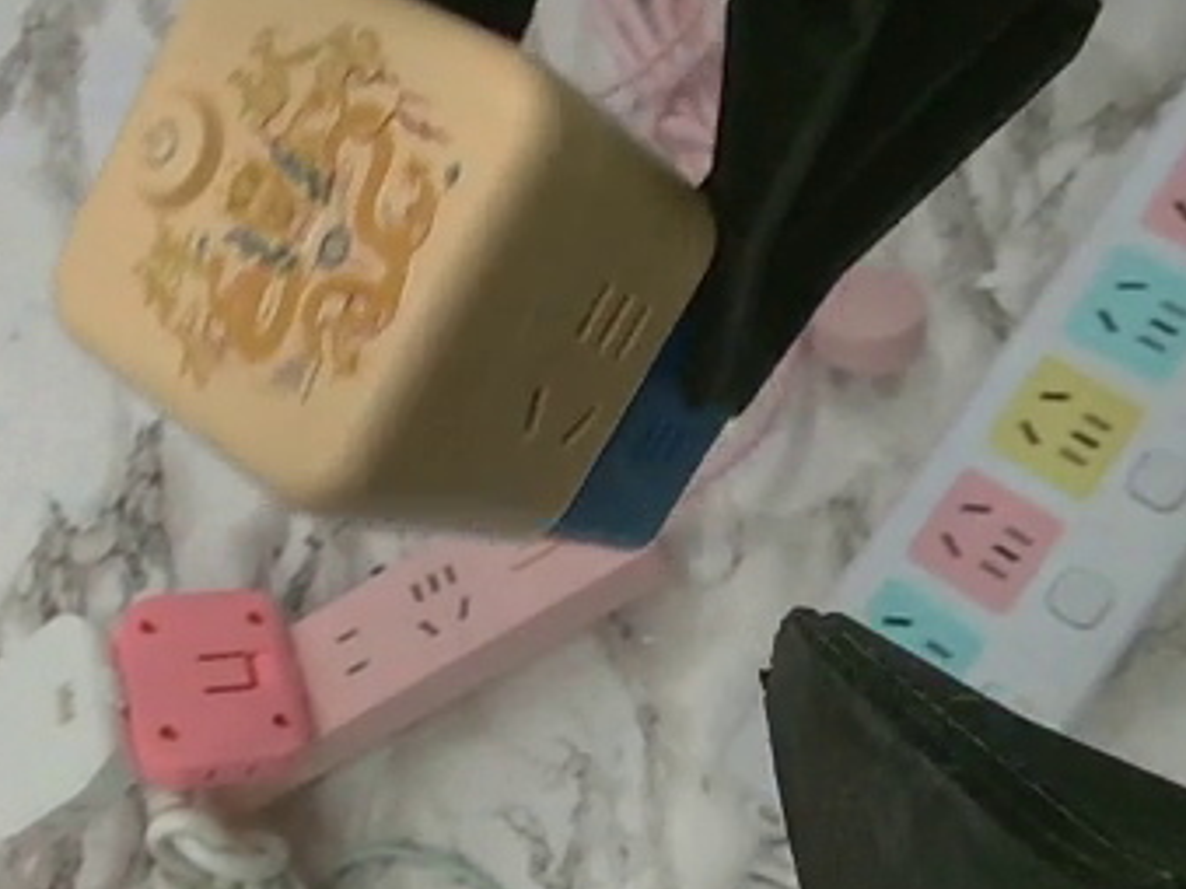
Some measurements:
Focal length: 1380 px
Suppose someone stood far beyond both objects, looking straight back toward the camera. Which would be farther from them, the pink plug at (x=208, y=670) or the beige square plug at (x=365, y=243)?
the beige square plug

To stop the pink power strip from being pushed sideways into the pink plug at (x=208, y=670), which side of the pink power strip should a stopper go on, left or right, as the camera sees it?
left

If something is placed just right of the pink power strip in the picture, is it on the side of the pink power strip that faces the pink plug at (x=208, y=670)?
no

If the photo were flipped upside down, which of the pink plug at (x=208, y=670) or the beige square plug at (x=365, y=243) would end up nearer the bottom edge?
the beige square plug

